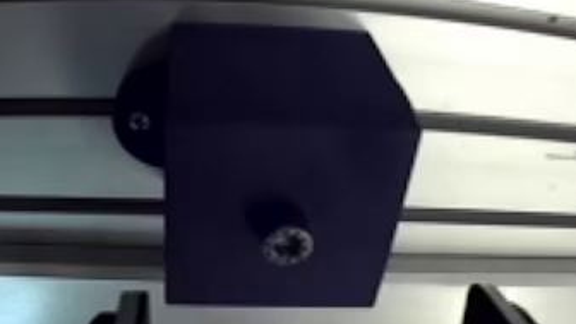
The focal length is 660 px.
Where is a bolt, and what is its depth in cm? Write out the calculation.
Location: (285, 240)
Endpoints: (263, 245), (312, 245)
Apparent size = 312 − 263 = 49 px
Actual size ≈ 1.5 cm
Depth = focal length × actual size ÷ apparent size = 660 × 1.5 ÷ 49 = 20.2 cm
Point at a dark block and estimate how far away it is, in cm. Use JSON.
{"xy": [285, 107], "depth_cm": 18.8}
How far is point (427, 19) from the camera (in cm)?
22.8
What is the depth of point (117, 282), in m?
0.30
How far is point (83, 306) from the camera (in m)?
0.31
